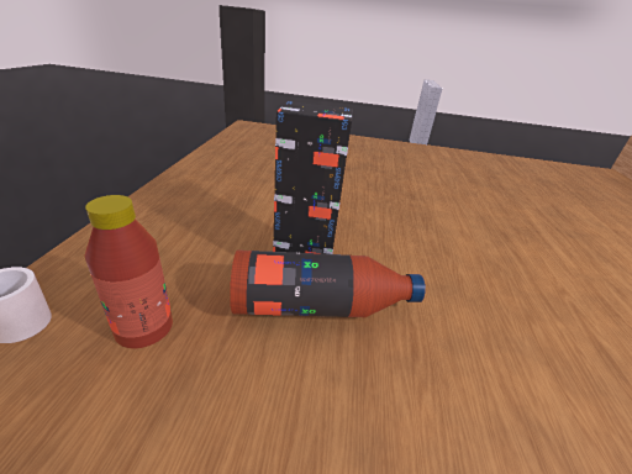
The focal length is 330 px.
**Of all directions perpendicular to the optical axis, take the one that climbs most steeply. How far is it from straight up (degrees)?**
33

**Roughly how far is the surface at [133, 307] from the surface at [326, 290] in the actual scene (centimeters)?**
17

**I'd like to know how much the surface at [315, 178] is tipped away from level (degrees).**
90

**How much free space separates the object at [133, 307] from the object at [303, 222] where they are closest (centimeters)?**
12

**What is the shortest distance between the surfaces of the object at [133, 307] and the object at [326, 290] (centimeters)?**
6

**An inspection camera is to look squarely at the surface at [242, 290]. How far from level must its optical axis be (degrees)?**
26

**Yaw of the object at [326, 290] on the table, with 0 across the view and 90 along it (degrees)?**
3

